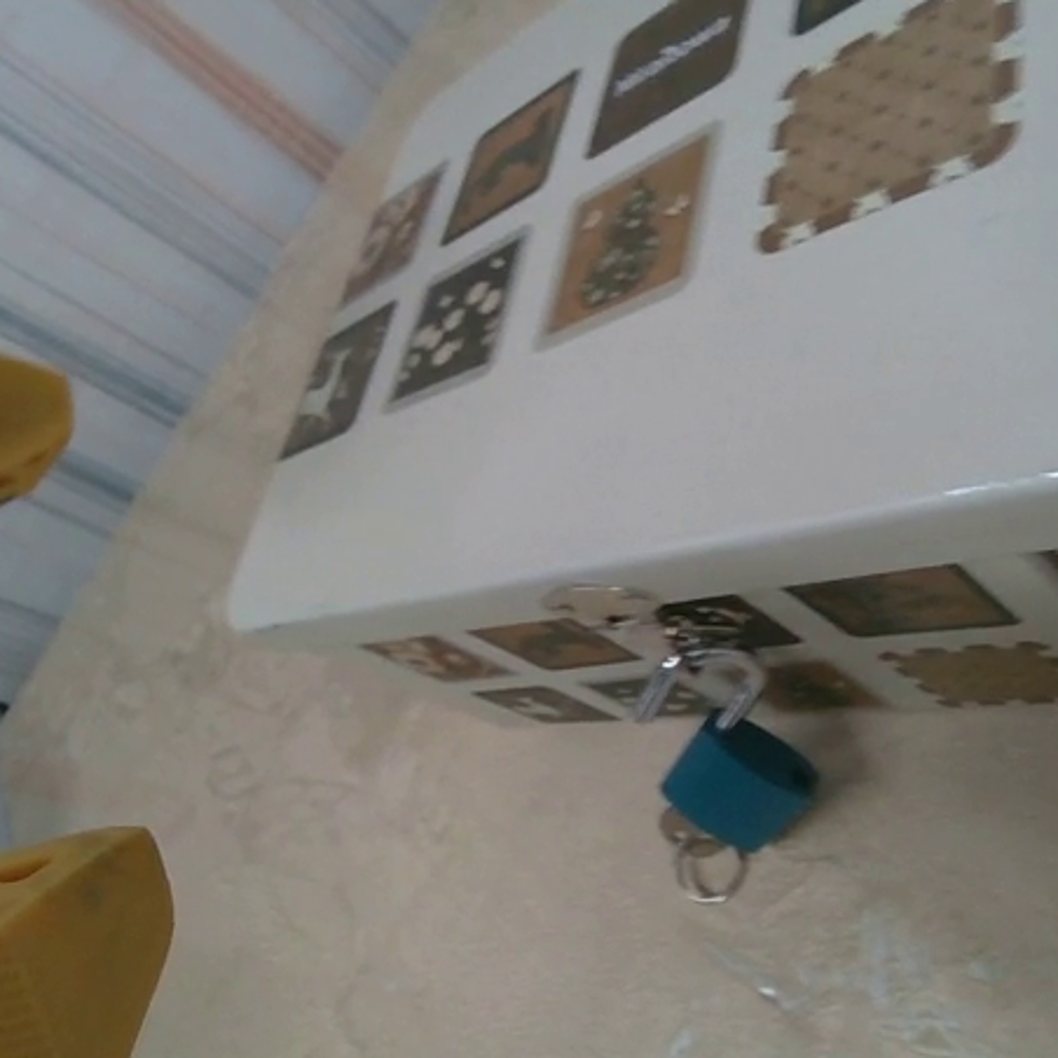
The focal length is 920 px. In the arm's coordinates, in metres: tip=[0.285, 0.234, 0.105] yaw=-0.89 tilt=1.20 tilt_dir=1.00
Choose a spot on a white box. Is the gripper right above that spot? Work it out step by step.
White box: pixel (1005, 363)
Going straight down, the gripper lands at: (988, 999)
Offset right in the image: about 0.047 m
Offset up in the image: about 0.049 m
Image right, in the arm's axes = (cos(yaw), sin(yaw)) = (cos(-0.89), sin(-0.89)) = (0.629, -0.777)
Image up, in the arm's axes = (-sin(yaw), cos(yaw)) = (0.777, 0.629)
Move = offset right * image right + offset up * image up = 0.047 * (0.629, -0.777) + 0.049 * (0.777, 0.629) = (0.068, -0.006) m
Target = tip + move = (0.285, 0.234) + (0.068, -0.006) = (0.353, 0.228) m
Distance to move = sqrt(0.068^2 + (-0.006)^2) = 0.068 m
Lined up (within 0.02 m)? 0.068 >= 0.02, so no
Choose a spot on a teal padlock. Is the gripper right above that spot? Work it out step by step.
Teal padlock: pixel (740, 785)
Going straight down, the gripper lands at: (988, 999)
Offset right in the image: about -0.030 m
Offset up in the image: about 0.036 m
Image right, in the arm's axes = (cos(yaw), sin(yaw)) = (cos(-0.89), sin(-0.89)) = (0.629, -0.777)
Image up, in the arm's axes = (-sin(yaw), cos(yaw)) = (0.777, 0.629)
Move = offset right * image right + offset up * image up = -0.030 * (0.629, -0.777) + 0.036 * (0.777, 0.629) = (0.009, 0.046) m
Target = tip + move = (0.285, 0.234) + (0.009, 0.046) = (0.294, 0.280) m
Distance to move = sqrt(0.009^2 + 0.046^2) = 0.047 m
Lined up (within 0.02 m)? 0.047 >= 0.02, so no
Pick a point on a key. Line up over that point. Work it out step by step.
Key: pixel (691, 862)
Going straight down, the gripper lands at: (988, 999)
Offset right in the image: about -0.060 m
Offset up in the image: about 0.033 m
Image right, in the arm's axes = (cos(yaw), sin(yaw)) = (cos(-0.89), sin(-0.89)) = (0.629, -0.777)
Image up, in the arm's axes = (-sin(yaw), cos(yaw)) = (0.777, 0.629)
Move = offset right * image right + offset up * image up = -0.060 * (0.629, -0.777) + 0.033 * (0.777, 0.629) = (-0.012, 0.067) m
Target = tip + move = (0.285, 0.234) + (-0.012, 0.067) = (0.273, 0.301) m
Distance to move = sqrt((-0.012)^2 + 0.067^2) = 0.068 m
Lined up before the move (within 0.02 m)? 0.068 >= 0.02, so no
